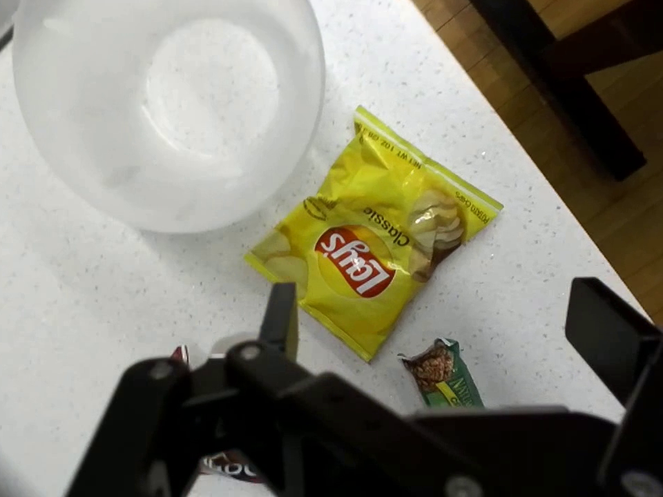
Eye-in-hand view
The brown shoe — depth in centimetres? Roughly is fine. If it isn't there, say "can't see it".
can't see it
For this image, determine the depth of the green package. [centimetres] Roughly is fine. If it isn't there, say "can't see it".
41 cm from the camera.
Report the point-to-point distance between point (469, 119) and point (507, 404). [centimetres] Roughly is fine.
Estimated: 24 cm.
